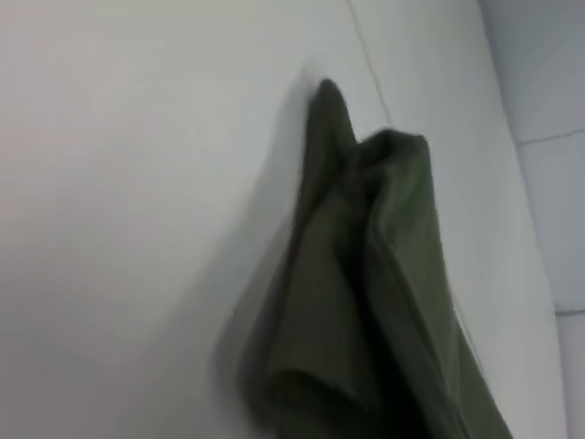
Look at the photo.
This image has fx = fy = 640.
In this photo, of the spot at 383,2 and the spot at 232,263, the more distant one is the spot at 383,2.
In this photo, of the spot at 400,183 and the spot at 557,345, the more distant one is the spot at 557,345.
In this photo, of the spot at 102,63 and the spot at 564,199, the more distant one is the spot at 564,199.
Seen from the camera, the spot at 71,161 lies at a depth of 13.8 centimetres.
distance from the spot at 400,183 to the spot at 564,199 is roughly 92.1 centimetres
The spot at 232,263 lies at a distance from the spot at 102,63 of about 6.8 centimetres.
